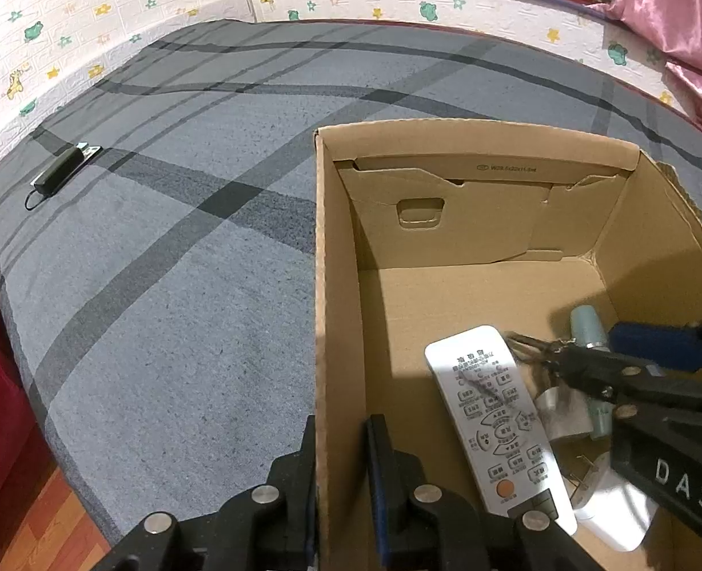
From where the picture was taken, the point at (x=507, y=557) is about two inches away.
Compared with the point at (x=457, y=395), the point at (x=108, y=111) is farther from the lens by twenty-two inches.
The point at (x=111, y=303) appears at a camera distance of eleven inches.
